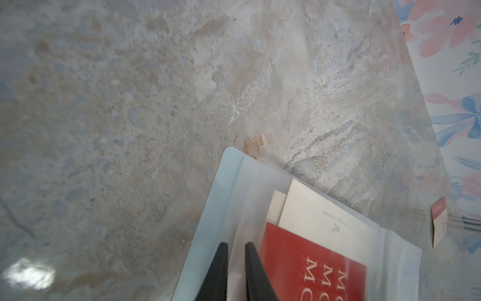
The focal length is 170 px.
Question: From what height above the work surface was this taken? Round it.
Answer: It's 10 cm up.

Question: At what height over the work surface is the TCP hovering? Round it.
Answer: I'd estimate 2 cm.

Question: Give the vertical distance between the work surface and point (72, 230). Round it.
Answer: Its height is 0 cm.

